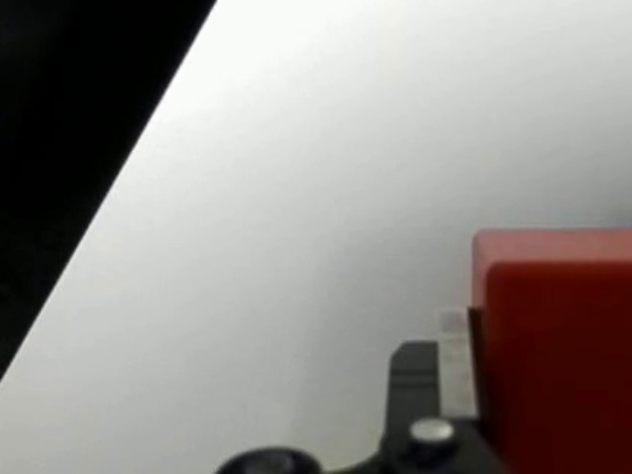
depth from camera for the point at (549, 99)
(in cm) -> 28.4 centimetres
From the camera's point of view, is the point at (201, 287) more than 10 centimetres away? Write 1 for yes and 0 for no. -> 1
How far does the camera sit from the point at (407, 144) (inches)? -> 11.3 inches
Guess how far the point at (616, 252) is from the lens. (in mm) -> 153 millimetres
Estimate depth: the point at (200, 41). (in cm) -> 28.2 centimetres
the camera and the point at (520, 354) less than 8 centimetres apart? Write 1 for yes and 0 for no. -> 0
